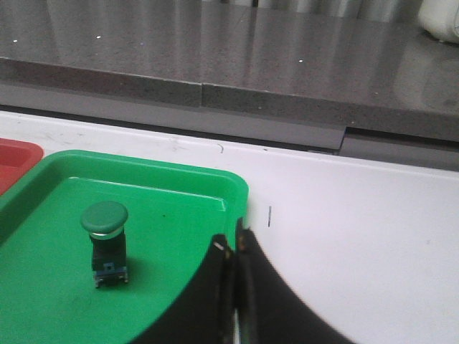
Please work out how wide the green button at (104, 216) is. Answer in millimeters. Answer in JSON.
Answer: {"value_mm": 37}
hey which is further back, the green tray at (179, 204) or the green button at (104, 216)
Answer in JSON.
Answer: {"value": "green tray"}
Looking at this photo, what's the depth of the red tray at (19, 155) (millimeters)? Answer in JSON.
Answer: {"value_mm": 461}
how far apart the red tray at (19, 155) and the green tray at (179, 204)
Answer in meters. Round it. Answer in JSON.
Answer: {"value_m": 0.22}
